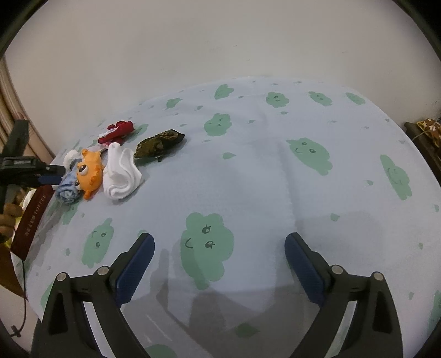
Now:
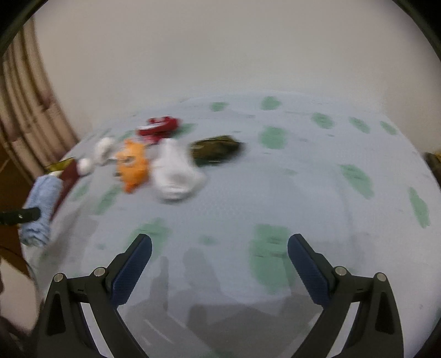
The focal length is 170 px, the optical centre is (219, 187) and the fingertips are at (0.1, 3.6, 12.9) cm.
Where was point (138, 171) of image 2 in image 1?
[92, 177]
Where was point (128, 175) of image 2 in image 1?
[83, 183]
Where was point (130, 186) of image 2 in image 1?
[88, 193]
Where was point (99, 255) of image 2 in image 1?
[67, 260]
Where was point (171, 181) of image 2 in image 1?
[114, 183]
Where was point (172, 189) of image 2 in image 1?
[115, 190]
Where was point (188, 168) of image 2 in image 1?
[128, 168]
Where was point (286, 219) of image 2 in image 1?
[221, 205]
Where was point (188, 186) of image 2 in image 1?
[129, 186]
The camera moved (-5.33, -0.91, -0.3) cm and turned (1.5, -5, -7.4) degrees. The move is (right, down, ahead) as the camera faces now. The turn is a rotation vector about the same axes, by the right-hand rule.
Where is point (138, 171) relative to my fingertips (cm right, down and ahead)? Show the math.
Same point in image 1: (92, 177)
Lens distortion: too large to triangulate
Depth ≈ 21.6 cm
Right of the camera ≈ -11.2 cm
Down from the camera ≈ -2.2 cm
From the fingertips = (right, down, depth) - fingertips = (-11.2, -2.2, 21.6) - (0.1, 3.6, 12.9) = (-11.3, -5.8, 8.7) cm
Would the fingertips close on that exact spot? no
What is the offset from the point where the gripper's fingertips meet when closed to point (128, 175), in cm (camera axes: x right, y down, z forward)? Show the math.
Same point in image 1: (83, 183)
Lens distortion: too large to triangulate
Depth ≈ 21.5 cm
Right of the camera ≈ -12.9 cm
Down from the camera ≈ -1.7 cm
From the fingertips = (right, down, depth) - fingertips = (-12.9, -1.7, 21.5) - (0.1, 3.6, 12.9) = (-13.0, -5.3, 8.6) cm
Would the fingertips close on that exact spot? no
